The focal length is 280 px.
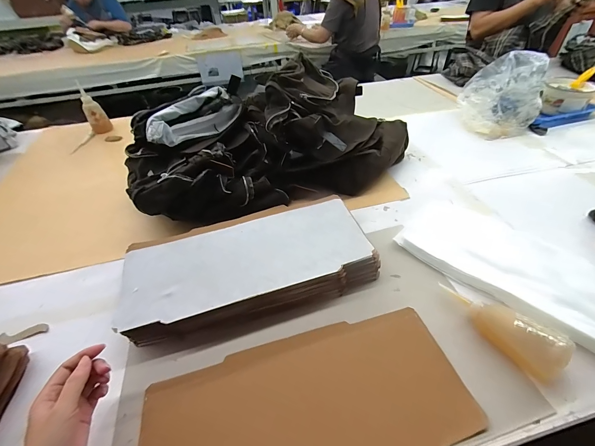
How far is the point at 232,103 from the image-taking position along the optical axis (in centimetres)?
70.5

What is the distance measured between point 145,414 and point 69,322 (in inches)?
9.05

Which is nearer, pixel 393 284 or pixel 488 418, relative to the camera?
pixel 488 418

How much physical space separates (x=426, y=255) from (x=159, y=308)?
1.532ft

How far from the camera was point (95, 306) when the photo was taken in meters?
0.478

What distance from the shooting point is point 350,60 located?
1770 millimetres

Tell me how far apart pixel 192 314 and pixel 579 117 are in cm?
127.6

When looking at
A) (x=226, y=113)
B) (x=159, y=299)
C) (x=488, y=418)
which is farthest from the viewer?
(x=226, y=113)

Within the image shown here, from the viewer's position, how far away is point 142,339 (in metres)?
0.432

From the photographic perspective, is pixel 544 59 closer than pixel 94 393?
No

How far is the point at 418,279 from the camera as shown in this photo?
493mm

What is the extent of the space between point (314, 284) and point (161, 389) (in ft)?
0.869

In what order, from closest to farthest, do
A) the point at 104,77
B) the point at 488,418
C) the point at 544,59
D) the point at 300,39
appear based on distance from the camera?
the point at 488,418 < the point at 544,59 < the point at 104,77 < the point at 300,39

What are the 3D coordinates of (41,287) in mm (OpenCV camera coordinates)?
(-485, 121, 523)

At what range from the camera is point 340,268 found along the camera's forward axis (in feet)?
1.510

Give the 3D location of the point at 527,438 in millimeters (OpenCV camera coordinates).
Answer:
(277, 260, 334)

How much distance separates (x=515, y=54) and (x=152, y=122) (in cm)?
103.0

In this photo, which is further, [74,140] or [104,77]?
[104,77]

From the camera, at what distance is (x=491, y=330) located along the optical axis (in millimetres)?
402

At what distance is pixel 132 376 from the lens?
409 millimetres

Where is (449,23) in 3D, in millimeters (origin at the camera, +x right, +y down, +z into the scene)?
(1110, -1458, 2015)

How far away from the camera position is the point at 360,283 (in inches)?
19.25

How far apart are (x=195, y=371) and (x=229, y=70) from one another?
6.392ft
